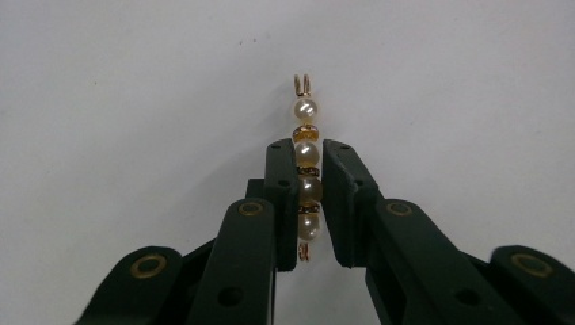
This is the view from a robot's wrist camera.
So how far away from us is pixel <233, 142> in this picture in m? Leave out the unit. -> 0.138
Quick sanity check: pixel <426, 148> more than 0.06 metres out from the camera? Reply YES or NO. -> YES
Depth of pixel <370, 149> from the viewer in m? Leave out the unit. -> 0.135
camera to pixel <433, 18> distance pls
Report lengths in m. Leave out the unit. -> 0.143
Are the camera and pixel <543, 159> separated by more than 0.06 metres? Reply YES or NO. -> YES
Could you tell me how far apart pixel <433, 18> and pixel <370, 149> really are in m? Leave out the unit. -> 0.073
